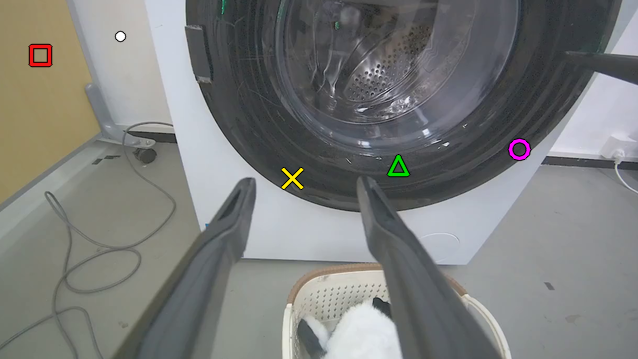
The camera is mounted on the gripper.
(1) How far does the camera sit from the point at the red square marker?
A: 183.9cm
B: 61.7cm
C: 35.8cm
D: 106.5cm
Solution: B
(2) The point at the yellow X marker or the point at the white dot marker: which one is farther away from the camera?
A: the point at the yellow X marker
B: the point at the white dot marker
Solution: B
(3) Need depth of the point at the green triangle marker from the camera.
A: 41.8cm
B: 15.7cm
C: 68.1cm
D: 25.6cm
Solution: A
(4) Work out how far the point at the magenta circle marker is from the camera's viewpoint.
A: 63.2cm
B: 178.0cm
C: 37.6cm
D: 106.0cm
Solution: C
